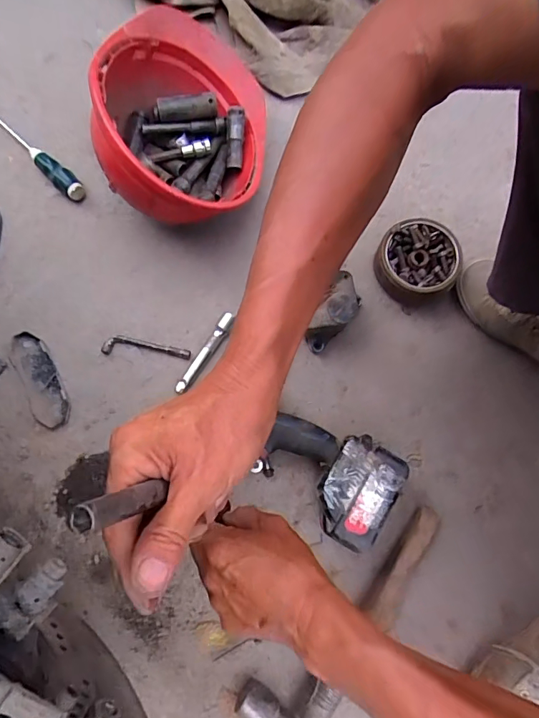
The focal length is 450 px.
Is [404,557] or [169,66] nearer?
[404,557]

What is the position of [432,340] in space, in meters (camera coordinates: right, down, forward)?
(0.223, -0.026, 0.613)

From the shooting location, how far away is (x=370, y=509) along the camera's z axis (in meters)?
0.486

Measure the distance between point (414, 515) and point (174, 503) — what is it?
0.404 metres

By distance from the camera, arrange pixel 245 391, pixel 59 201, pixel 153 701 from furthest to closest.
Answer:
pixel 59 201, pixel 153 701, pixel 245 391

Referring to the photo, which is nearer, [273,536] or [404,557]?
[273,536]

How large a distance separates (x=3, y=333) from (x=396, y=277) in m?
0.524

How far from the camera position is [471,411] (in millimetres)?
584

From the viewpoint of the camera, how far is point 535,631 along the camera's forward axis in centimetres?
49.6

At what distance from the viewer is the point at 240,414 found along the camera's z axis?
0.863ft

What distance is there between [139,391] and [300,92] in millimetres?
514

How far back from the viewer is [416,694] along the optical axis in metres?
0.288

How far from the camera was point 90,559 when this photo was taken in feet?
1.784

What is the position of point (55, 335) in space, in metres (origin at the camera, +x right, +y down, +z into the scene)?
(-0.287, -0.031, 0.597)

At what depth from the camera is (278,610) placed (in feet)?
1.106

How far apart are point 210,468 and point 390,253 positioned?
0.437m

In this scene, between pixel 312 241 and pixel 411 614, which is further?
pixel 411 614

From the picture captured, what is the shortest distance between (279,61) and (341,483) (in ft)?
2.038

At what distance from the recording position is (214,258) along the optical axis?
627 mm

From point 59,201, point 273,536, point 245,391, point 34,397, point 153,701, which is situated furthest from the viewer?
point 59,201

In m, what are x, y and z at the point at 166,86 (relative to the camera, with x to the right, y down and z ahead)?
(-0.142, -0.376, 0.617)

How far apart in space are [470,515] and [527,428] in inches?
5.28

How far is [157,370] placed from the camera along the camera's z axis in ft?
1.947
